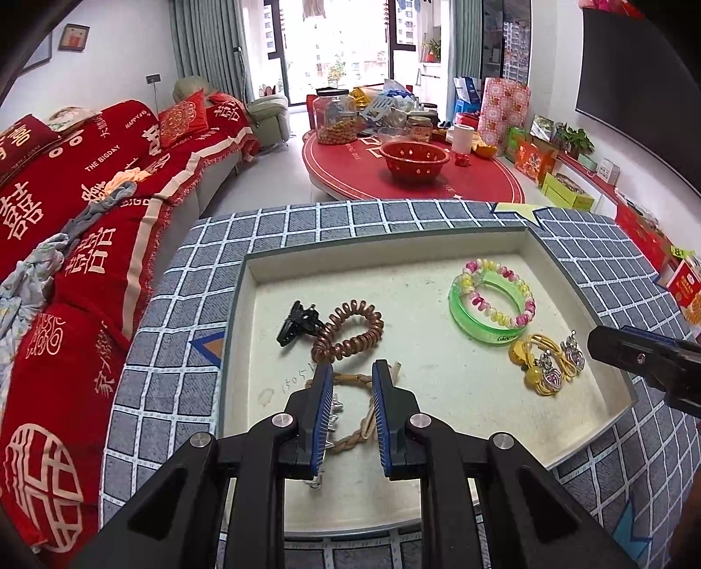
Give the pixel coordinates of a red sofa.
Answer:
(66, 219)

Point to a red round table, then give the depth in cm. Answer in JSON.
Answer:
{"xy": [350, 169], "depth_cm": 69.6}

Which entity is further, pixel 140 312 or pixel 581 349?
pixel 140 312

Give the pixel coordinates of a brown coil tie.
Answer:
(348,331)

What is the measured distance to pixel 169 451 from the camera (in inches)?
5.64

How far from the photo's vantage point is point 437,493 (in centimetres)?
4.8

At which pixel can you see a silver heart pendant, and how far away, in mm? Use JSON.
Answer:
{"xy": [574, 350], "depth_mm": 172}

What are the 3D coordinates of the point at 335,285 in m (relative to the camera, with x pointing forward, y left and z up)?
(0.237, 0.016, 0.012)

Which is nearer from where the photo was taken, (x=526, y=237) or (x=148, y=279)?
(x=526, y=237)

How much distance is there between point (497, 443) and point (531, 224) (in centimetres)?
35.2

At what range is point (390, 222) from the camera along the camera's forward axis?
1.014 ft

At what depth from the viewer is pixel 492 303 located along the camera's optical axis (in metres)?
0.217

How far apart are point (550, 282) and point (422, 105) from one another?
1.128m

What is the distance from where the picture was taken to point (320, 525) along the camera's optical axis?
0.115 metres

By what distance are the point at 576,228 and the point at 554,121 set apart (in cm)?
241.8

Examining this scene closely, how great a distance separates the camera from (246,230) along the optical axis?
312 millimetres

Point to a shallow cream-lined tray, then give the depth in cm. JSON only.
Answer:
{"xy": [460, 245], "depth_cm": 24.5}

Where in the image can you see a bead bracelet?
[492, 302]

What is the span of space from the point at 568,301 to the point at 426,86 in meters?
4.366

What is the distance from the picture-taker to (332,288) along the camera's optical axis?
235mm

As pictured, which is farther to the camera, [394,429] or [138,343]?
[138,343]

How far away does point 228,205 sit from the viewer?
1.493 m

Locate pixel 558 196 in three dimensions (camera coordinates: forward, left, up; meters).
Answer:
(1.365, -1.409, 0.711)
